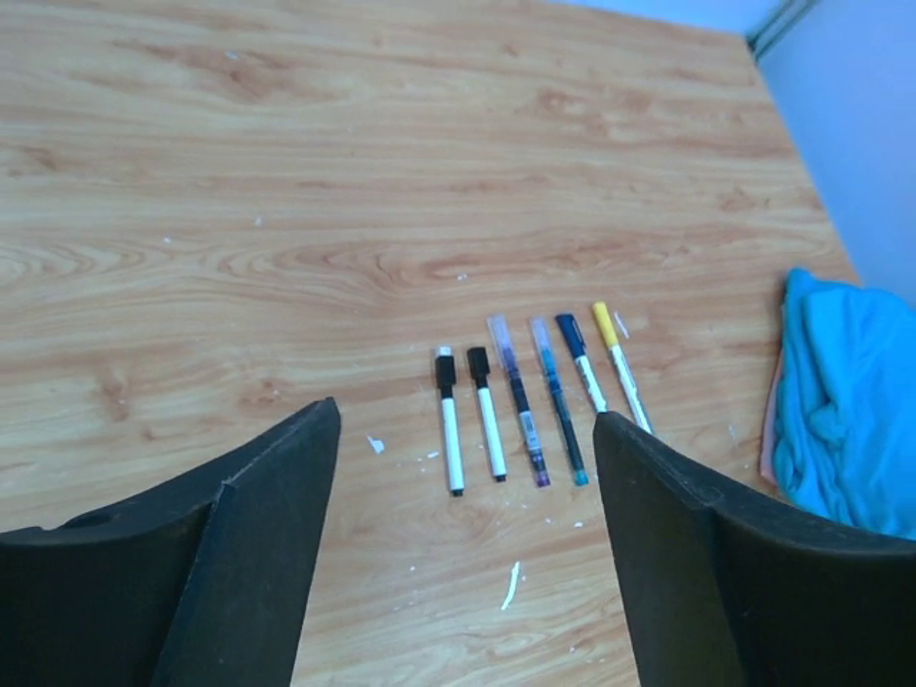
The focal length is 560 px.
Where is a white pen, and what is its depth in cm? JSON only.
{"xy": [447, 378], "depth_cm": 41.8}
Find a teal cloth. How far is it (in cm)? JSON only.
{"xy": [845, 428], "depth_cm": 51.2}
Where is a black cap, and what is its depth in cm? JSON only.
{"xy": [478, 364], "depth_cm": 43.1}
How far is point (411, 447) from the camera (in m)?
0.40
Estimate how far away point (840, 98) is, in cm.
72.5
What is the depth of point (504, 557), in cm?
39.7
